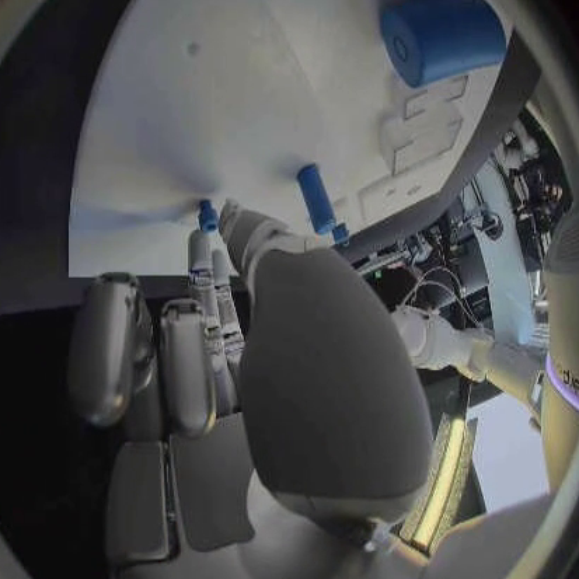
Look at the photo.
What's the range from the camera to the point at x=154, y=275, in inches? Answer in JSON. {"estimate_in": 8.0}
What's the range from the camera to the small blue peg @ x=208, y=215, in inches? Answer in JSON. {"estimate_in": 4.3}
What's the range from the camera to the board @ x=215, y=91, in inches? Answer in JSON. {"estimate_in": 2.5}
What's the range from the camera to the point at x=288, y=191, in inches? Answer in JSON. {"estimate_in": 6.1}
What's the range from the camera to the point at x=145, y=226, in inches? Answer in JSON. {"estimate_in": 4.5}
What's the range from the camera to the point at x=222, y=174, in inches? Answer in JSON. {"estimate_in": 4.3}
